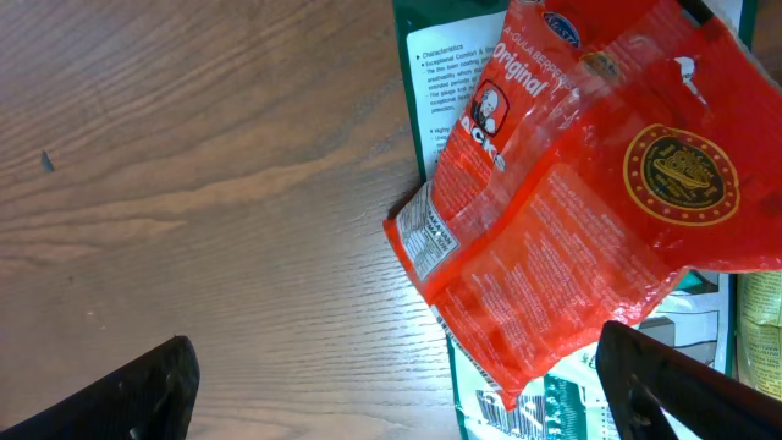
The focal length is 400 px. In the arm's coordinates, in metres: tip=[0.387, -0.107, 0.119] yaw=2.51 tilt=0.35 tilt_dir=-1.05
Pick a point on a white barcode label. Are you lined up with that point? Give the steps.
White barcode label: at (428, 238)
Spot straight below the gripper: (443, 258)
Error right in the image ~ -0.008 m
Error up in the image ~ 0.005 m
Image right, in the arm's axes = (cos(yaw), sin(yaw)) = (cos(2.51), sin(2.51)) = (-0.807, 0.590)
Image up, in the arm's axes = (-sin(yaw), cos(yaw)) = (-0.590, -0.807)
Move = error right * image right + error up * image up = -0.008 * (-0.807, 0.590) + 0.005 * (-0.590, -0.807) = (0.004, -0.009) m
Goal = tip + move = (0.387, -0.107) + (0.004, -0.009) = (0.391, -0.116) m
Distance to move = sqrt(0.004**2 + (-0.009)**2) = 0.010 m
Lined up (within 0.02 m)? 0.010 < 0.02, so yes
